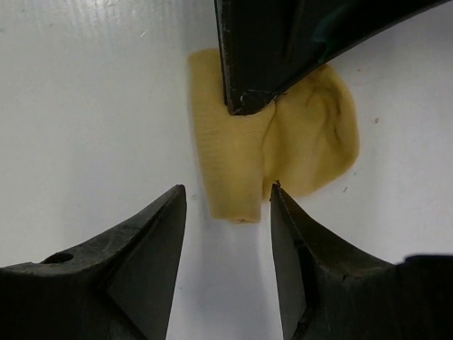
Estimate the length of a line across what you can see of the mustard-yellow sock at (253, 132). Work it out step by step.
True size ≈ 7.7 cm
Edges: (196, 141), (355, 118)
Apparent size = sqrt((355 - 196)^2 + (141 - 118)^2) = 161 px
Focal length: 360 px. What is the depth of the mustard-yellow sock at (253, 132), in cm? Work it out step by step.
Distance from the camera = focal length * true size / apparent size = 360 * 7.7 / 161 = 17.2 cm
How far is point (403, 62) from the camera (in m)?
0.18
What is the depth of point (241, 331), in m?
0.21
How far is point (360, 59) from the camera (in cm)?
17.7
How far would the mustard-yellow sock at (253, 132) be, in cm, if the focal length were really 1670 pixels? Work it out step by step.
Distance from the camera = focal length * true size / apparent size = 1670 * 7.7 / 161 = 79.9 cm
